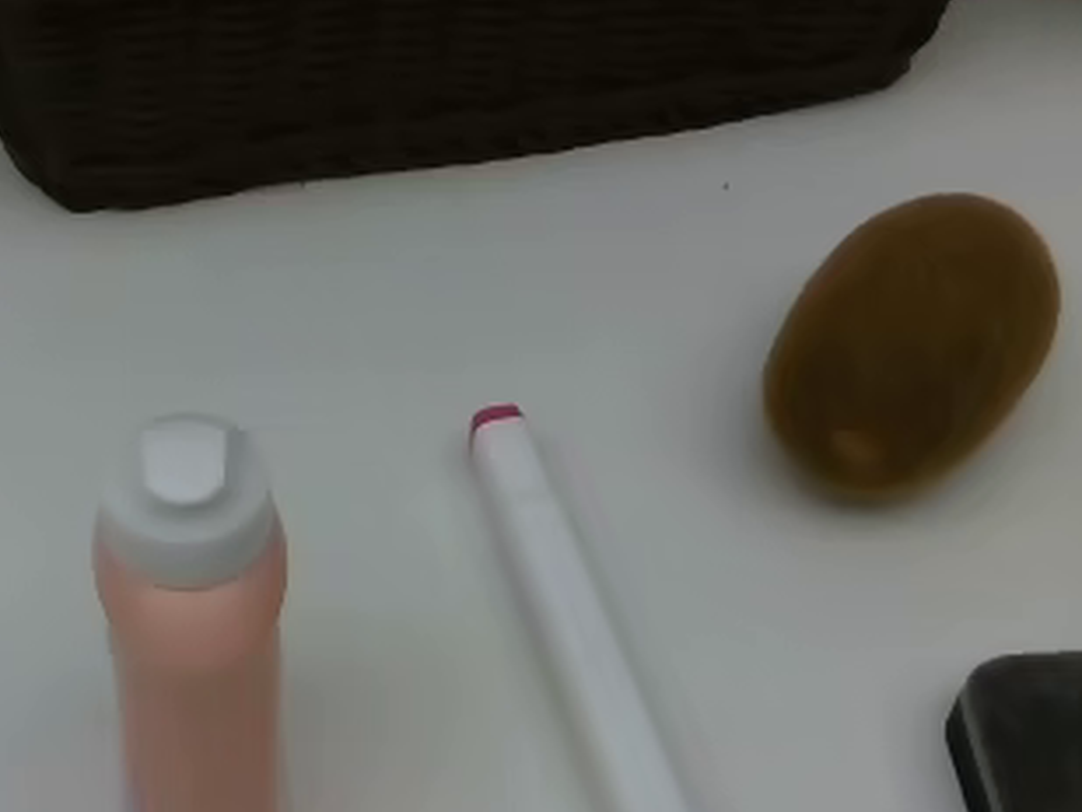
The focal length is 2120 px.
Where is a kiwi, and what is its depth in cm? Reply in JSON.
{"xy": [912, 344], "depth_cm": 46.2}
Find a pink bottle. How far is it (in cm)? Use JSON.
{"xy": [187, 561], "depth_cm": 34.9}
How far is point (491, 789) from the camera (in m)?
0.451
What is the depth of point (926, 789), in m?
0.451
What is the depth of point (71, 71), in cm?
50.4
